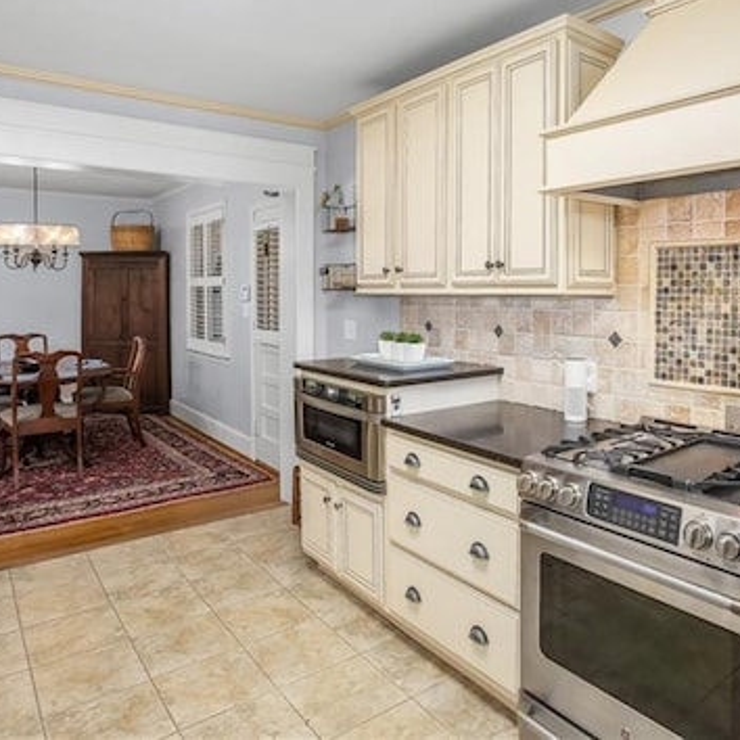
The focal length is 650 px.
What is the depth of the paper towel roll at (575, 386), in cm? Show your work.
Opposite edges: (575, 358), (575, 422)
Physical size ≈ 25.2 cm
Size in the image = 422 - 358 = 64 px
Depth = focal length * physical size / size in the image = 650 * 25.2 / 64 = 255.9 cm
